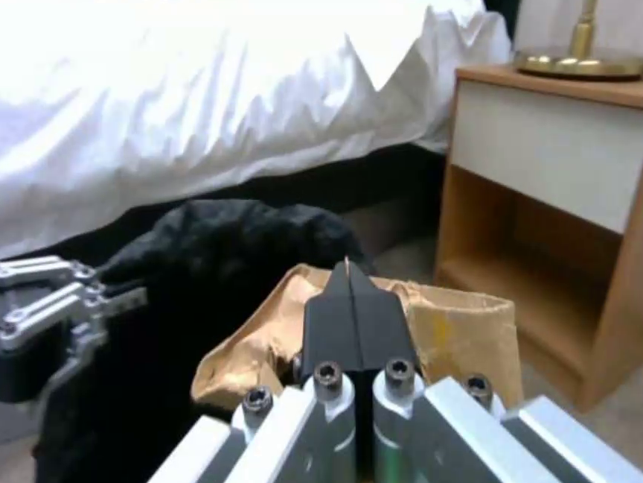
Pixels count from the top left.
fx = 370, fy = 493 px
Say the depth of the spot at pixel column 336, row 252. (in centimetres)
27.9 cm

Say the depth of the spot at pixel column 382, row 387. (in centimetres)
9.5 cm

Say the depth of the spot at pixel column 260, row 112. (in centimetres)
64.9 cm

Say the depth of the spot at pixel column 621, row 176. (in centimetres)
57.8 cm

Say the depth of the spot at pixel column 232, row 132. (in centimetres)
63.3 cm

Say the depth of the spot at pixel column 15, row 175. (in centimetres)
49.5 cm

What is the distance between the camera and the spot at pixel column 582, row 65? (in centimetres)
65.0 cm

